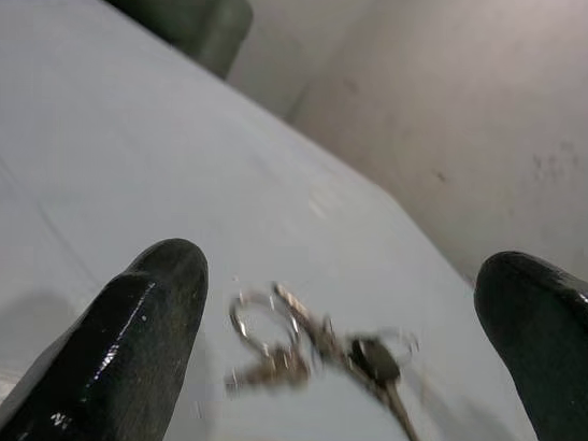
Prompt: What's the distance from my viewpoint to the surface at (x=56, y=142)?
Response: In camera coordinates, the surface at (x=56, y=142) has a depth of 25.5 centimeters.

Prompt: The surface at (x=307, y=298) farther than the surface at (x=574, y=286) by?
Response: The depth of the surface at (x=307, y=298) minus the depth of the surface at (x=574, y=286) comes out to 21.9 centimeters.

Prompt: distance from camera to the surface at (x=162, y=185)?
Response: The distance from the camera to the surface at (x=162, y=185) is 29.8 centimeters.

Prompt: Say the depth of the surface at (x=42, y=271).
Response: Relative to the camera, the surface at (x=42, y=271) sits at a depth of 17.0 centimeters.

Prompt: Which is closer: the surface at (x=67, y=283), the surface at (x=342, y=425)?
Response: Comparing how far the surface at (x=67, y=283) and the surface at (x=342, y=425) are from the camera, the nearer is the surface at (x=67, y=283).

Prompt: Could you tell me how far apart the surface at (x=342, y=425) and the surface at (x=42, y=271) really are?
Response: The distance of the surface at (x=342, y=425) from the surface at (x=42, y=271) is about 14.9 centimeters.

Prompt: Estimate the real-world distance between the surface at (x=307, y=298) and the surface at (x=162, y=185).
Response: The real-world distance between the surface at (x=307, y=298) and the surface at (x=162, y=185) is approximately 12.4 centimeters.

